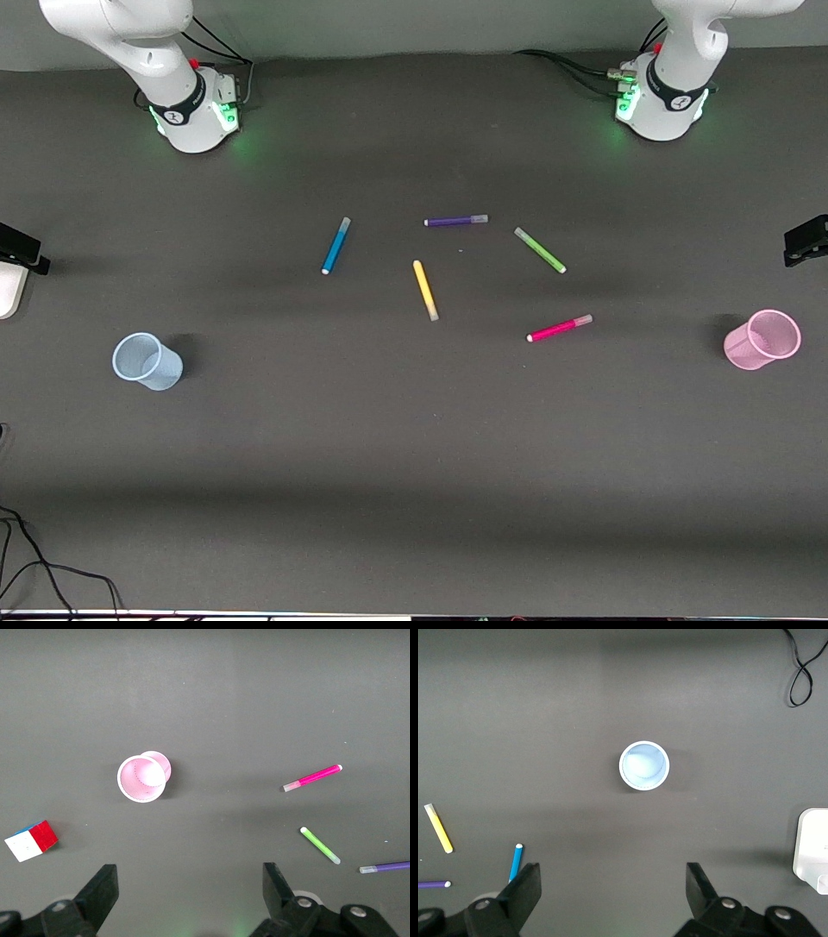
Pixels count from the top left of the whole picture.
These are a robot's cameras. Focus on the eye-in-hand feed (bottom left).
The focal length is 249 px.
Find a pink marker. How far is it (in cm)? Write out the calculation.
Position in the image: (312, 777)
Endpoints: (282, 790), (341, 766)
Size in the image = √((341 - 282)² + (790 - 766)²) = 64 px
True size ≈ 13.9 cm
Distance = focal length × true size / size in the image = 249 × 13.9 / 64 = 54.1 cm
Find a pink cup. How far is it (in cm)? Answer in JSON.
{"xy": [143, 778], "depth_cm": 55.2}
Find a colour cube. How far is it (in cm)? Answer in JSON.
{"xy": [31, 840], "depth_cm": 53.6}
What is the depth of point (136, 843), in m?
0.600
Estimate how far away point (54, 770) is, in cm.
55.5
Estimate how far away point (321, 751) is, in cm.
54.3
